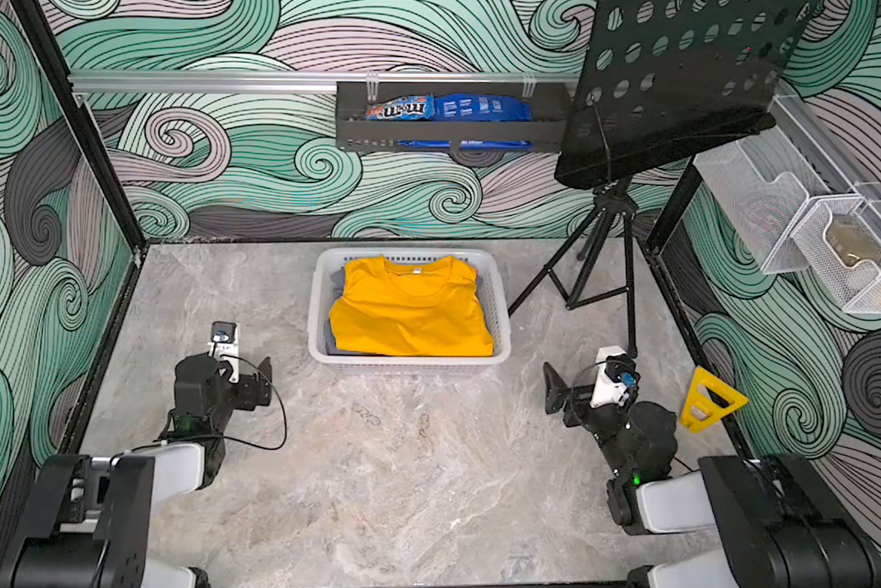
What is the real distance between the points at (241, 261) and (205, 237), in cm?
13.2
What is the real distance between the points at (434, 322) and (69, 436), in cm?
69.3
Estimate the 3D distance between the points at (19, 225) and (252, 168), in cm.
43.5
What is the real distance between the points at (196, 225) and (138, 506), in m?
0.87
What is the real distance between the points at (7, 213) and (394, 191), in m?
0.70
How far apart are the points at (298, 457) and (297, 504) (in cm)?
8.0
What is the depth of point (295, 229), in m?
1.26
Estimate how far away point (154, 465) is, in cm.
50.2
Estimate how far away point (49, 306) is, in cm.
94.6
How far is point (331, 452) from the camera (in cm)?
91.8
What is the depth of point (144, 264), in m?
1.20
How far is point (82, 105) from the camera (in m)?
1.00
